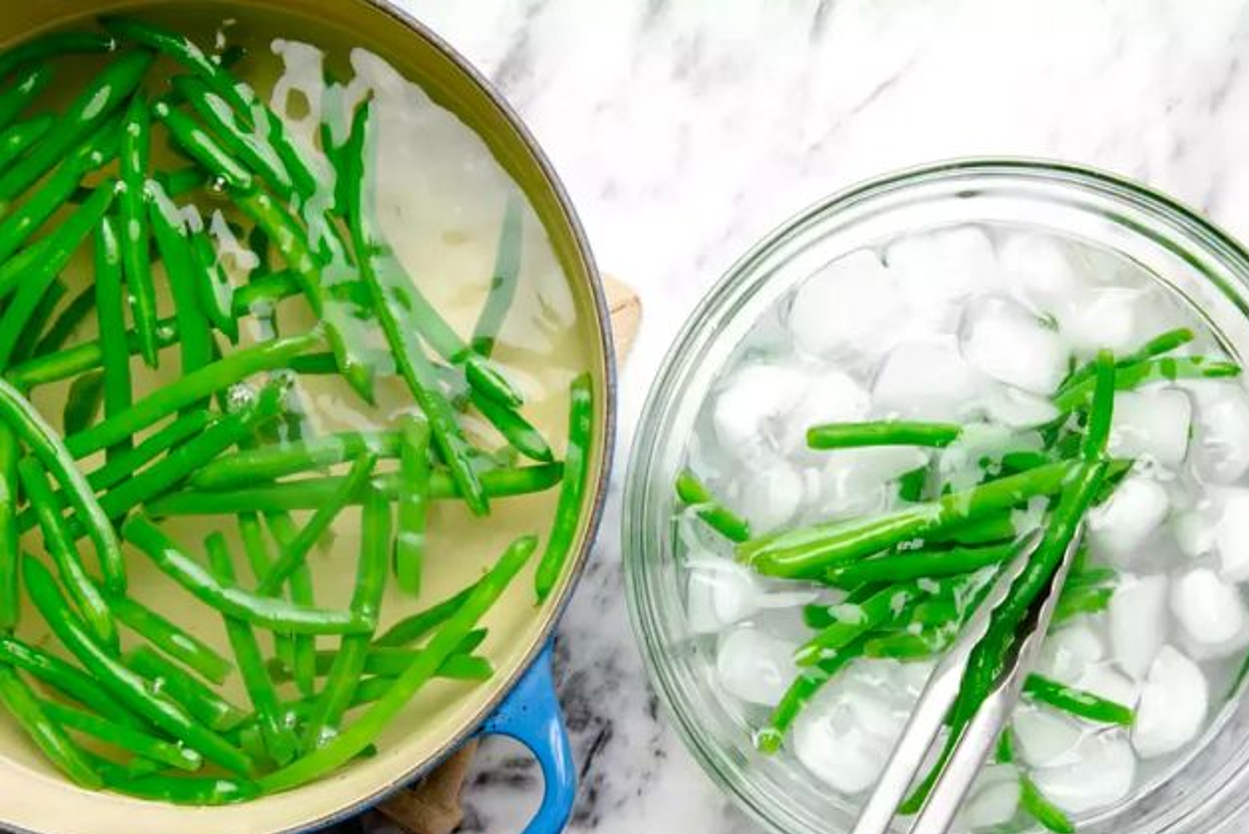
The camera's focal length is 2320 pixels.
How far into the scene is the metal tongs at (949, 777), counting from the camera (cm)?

~75 centimetres

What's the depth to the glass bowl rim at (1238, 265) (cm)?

~82 centimetres

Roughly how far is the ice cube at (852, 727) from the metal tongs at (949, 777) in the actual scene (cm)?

~7 centimetres

